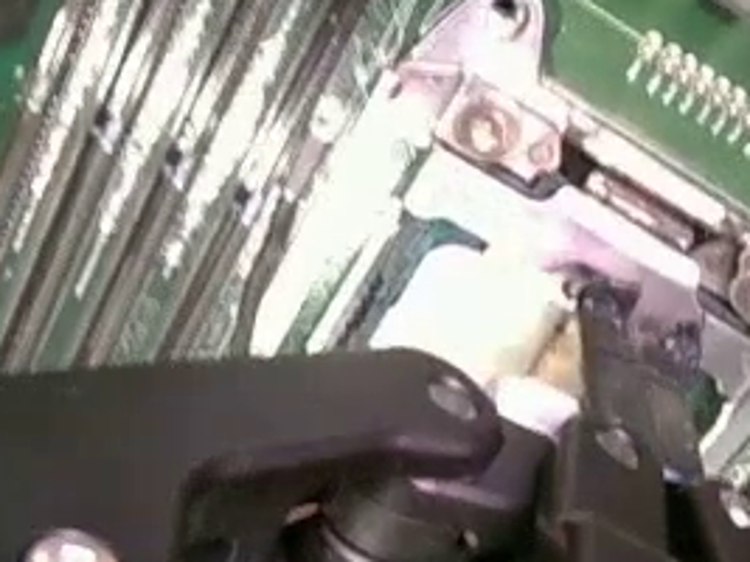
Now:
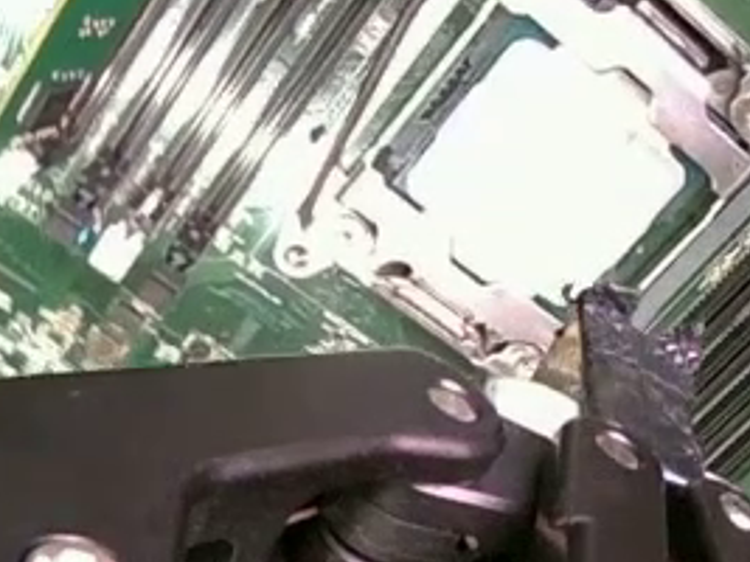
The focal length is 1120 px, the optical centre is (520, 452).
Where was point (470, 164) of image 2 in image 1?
hidden
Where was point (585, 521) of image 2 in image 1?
on the gripper
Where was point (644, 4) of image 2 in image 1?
[596, 180]
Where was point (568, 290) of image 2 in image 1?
hidden
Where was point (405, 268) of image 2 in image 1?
hidden
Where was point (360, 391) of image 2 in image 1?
on the gripper
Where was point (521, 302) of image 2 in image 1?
hidden
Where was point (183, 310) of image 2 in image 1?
out of view
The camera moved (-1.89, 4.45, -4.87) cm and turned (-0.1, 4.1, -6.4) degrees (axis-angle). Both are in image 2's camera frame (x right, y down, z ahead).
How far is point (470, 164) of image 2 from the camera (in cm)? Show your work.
In image 1: hidden, so can't triangulate
Depth by eye: about 21.3 cm
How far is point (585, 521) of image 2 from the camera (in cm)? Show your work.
In image 1: it moves with the camera, so can't triangulate
Depth by eye: about 9.9 cm
